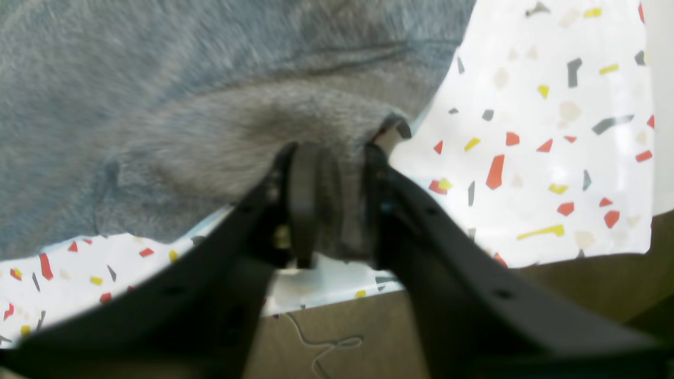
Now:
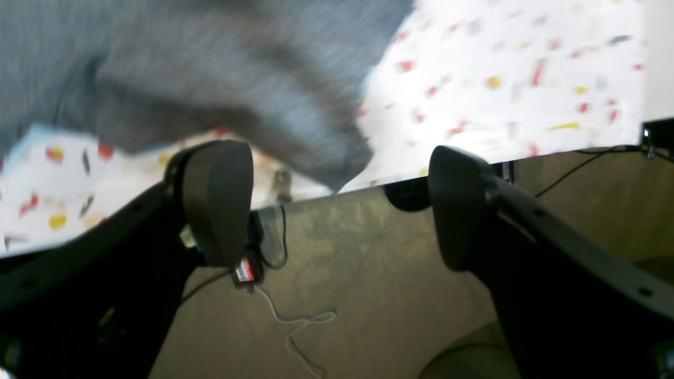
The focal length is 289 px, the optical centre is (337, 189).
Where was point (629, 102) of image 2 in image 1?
[636, 202]
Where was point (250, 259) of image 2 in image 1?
hidden
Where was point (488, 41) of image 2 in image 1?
[429, 143]
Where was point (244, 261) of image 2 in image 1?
hidden
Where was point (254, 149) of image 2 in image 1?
hidden
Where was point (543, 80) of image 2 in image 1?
[509, 181]
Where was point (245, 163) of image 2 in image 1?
on the gripper
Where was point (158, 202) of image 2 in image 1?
on the gripper
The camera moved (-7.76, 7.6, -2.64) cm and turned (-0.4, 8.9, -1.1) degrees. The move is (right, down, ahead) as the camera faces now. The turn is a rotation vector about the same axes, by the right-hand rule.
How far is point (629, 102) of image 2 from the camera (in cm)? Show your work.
In image 1: (636, 202)
Lens distortion: small
With the camera's turn undone = (636, 202) rotated by (0.4, -8.9, 1.1) degrees = (555, 203)
Parallax in y = 203 - 102 = 101 px
Pixels from centre = 203 - 189 = 14 px
Depth = (focal length · move down - pixels from centre · move ahead) / parallax = (289 · 7.6 - 14 · (-2.64)) / 101 = (2196.4 - (-36.96)) / 101 = 2233.36 / 101 = 22.1 cm
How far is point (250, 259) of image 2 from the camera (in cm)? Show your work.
In image 1: hidden, so can't triangulate
Depth ≈ 91.8 cm
